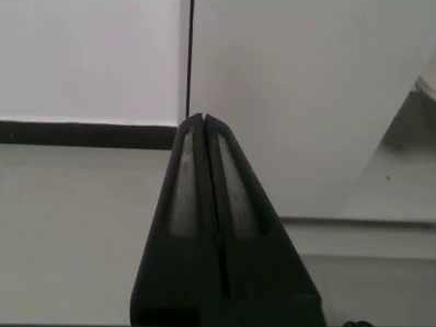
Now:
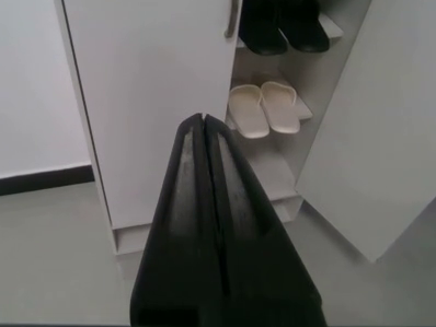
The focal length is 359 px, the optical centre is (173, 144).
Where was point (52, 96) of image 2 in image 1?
[135, 15]
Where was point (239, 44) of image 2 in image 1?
out of view
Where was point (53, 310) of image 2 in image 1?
[83, 307]
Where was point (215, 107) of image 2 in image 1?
[434, 16]
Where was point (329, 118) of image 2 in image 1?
out of view
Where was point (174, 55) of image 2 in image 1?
out of view
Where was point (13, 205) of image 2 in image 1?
[63, 160]
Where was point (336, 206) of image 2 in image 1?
out of view
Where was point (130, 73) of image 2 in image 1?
out of view
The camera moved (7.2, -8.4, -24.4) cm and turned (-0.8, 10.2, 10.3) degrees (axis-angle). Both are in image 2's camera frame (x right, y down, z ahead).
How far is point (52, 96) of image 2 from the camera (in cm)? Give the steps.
Match in image 1: (135, 15)
Lens distortion: small
Without the rotation = (135, 15) rotated by (0.8, -10.2, -10.3) degrees = (44, 19)
Shift in y = 19 - 96 = -77 px
Pixels from centre = 19 - 144 = -125 px
Depth = (focal length · move down - pixels from centre · move ahead) / shift = (359 · (-8.4) - (-125) · (-24.4)) / (-77) = (-3015.6 - 3050) / (-77) = -6065.6 / (-77) = 78.8 cm
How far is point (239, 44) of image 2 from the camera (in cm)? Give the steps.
Match in image 1: out of view, so can't triangulate
Depth by eye ≈ 57.4 cm
